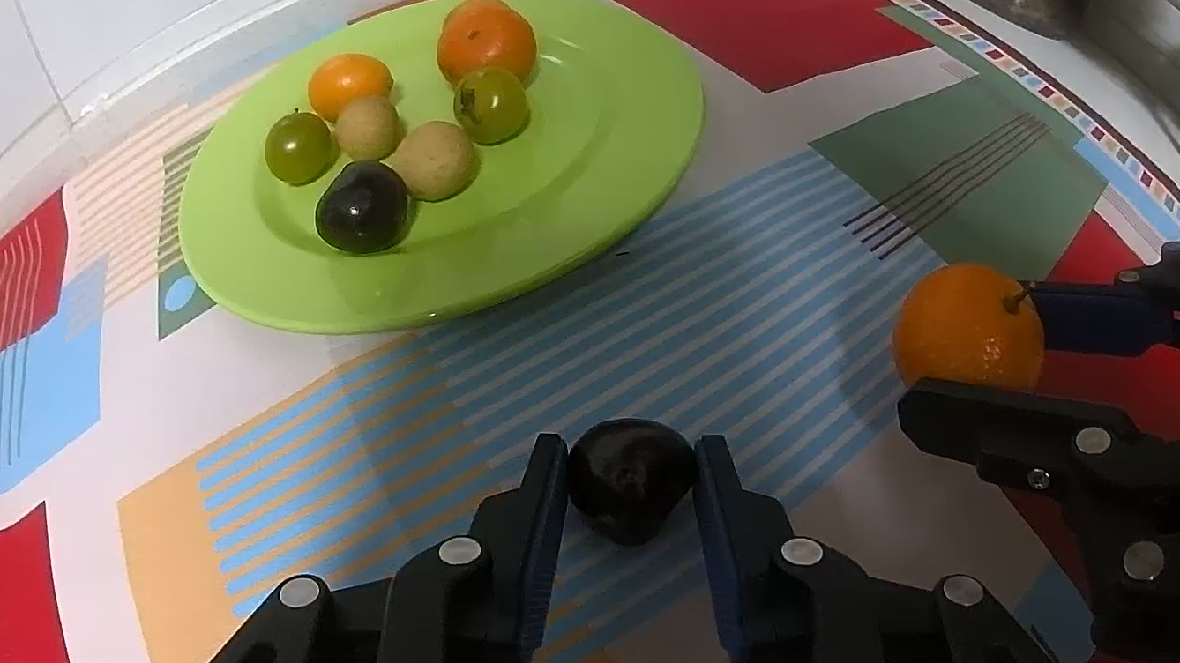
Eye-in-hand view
(1) is the dark fruit at (630, 480) less than 40 mm across
Answer yes or no.
Solution: Yes
(2) Which way does the dark fruit at (630, 480) need to move relative to the camera to reach the large orange fruit at (487, 39), farther or closer?
Solution: Farther
(3) Toward the dark fruit at (630, 480): must the dark plum at (363, 206) shift left or right in the frame?
Solution: Right
(4) left or right: which way does the dark plum at (363, 206) go to reach the green plate at (637, 174)?
Solution: Right
(5) To put the green plate at (637, 174) at the large orange fruit at (487, 39), which way in the frame must it move? Answer with up or down.
Solution: Up
(6) For the dark fruit at (630, 480) to reach the green plate at (637, 174), which depth direction relative to the camera is needed: farther or closer?
Solution: Farther
